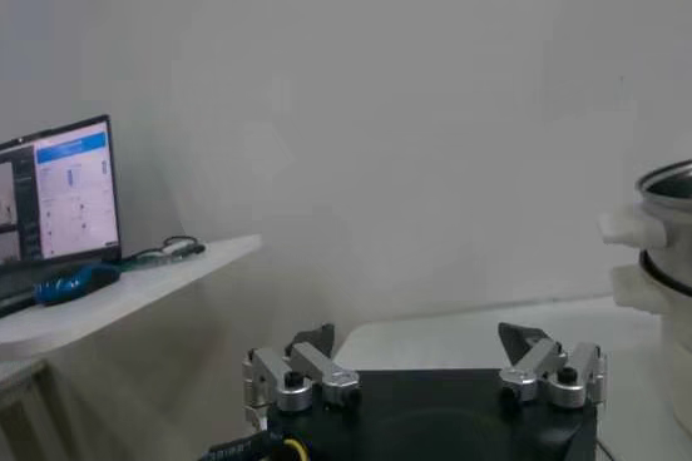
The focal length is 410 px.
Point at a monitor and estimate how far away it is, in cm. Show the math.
Position in the image: (54, 191)
Edge pixels: (45, 130), (56, 261)
Size in pixels = sqrt((56 - 45)^2 + (261 - 130)^2) = 131 px
True size: about 23.8 cm
Distance = focal length * true size / size in pixels = 410 * 23.8 / 131 = 74.5 cm
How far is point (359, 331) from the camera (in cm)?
72.3
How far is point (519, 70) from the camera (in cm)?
61.3
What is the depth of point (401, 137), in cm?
67.5
